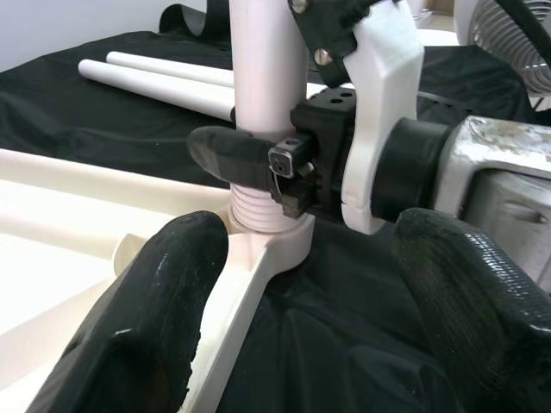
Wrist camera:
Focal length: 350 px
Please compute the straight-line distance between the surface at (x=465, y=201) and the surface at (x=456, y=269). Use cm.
Estimated: 6.4 cm.
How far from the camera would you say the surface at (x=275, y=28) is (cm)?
Its depth is about 15.4 cm.
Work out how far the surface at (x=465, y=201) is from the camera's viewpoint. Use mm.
That's 124 mm.
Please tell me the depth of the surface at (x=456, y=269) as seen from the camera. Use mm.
About 70 mm from the camera.
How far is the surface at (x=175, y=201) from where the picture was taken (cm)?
That's 22.7 cm.
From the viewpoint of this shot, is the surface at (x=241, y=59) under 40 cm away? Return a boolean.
true
